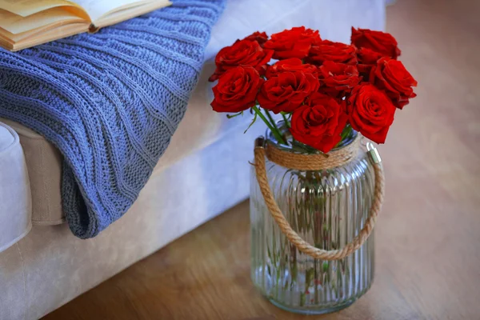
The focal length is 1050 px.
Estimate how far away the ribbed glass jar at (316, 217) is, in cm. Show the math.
Opposite edges: (316, 153), (316, 314)
True size ≈ 19.2 cm
Size in pixels = 314 − 153 = 161 px
Depth = focal length × true size ÷ size in pixels = 1050 × 19.2 ÷ 161 = 125.2 cm
